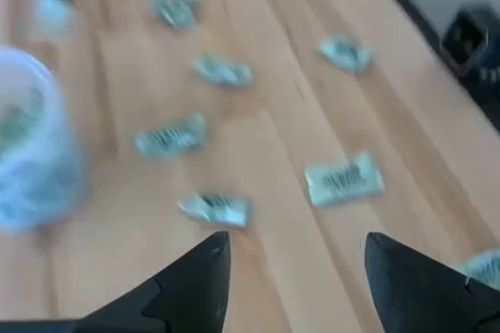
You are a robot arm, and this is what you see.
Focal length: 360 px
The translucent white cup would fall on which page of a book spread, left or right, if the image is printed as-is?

Left.

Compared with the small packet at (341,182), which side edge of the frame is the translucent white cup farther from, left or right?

Right.

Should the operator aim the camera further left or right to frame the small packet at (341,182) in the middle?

Right.

